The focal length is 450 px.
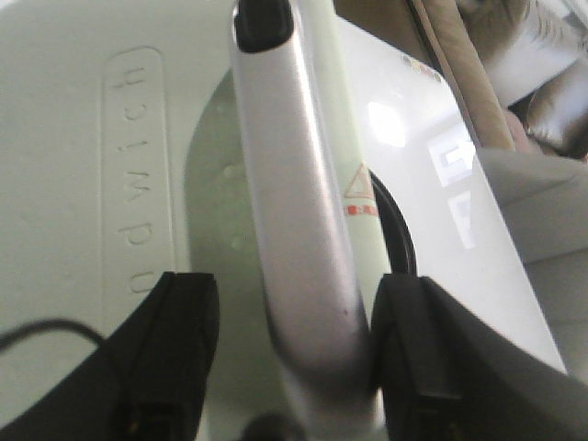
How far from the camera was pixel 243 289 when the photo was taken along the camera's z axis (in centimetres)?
15.4

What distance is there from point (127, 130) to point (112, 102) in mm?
20

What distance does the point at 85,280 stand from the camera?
0.590ft

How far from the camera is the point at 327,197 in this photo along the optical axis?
104 mm

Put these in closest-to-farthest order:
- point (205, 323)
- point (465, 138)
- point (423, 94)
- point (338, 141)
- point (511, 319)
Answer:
point (205, 323), point (338, 141), point (511, 319), point (423, 94), point (465, 138)

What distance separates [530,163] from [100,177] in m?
0.899

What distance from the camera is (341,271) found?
0.101 metres

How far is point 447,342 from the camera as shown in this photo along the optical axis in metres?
0.089

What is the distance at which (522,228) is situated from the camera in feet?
2.955

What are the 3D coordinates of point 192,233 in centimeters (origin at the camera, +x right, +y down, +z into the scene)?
(-3.8, 1.3, 16.7)

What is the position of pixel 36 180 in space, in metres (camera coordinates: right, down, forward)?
(-0.115, -0.009, 0.202)

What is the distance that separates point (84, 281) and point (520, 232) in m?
0.897

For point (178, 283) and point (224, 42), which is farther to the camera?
point (224, 42)

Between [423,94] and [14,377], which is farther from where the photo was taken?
[423,94]

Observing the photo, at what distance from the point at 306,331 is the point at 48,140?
0.167 meters

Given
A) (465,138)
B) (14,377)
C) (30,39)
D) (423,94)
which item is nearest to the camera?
(14,377)

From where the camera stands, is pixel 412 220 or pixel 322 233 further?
pixel 412 220

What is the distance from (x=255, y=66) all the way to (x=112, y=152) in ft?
0.349

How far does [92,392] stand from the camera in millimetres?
72

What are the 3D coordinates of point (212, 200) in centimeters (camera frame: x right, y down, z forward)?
(-3.1, 0.0, 16.9)

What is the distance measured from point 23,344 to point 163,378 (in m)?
0.134

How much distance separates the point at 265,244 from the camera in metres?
0.105

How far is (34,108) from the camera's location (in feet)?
0.705
